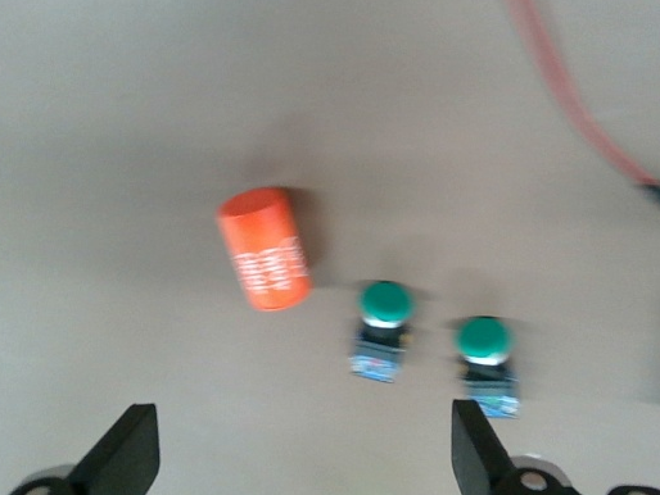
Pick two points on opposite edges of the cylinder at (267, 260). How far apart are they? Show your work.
Real span ≈ 8.9 cm
Endpoints: (248, 191), (282, 310)
Span in pixels = sqrt((282 - 248)^2 + (310 - 191)^2) = 124 px
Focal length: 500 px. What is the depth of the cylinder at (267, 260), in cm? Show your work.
Distance = focal length * real span / span in pixels = 500 * 8.9 / 124 = 35.9 cm
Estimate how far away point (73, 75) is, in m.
0.357
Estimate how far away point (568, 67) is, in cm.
28.0
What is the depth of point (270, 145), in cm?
34.9
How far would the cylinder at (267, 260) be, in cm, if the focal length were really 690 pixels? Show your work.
Distance = focal length * real span / span in pixels = 690 * 8.9 / 124 = 49.5 cm
